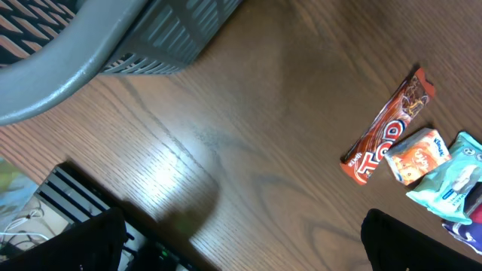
Say how far the tool tip is from the teal packet. In inches, please. Return JSON. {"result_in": 14.6}
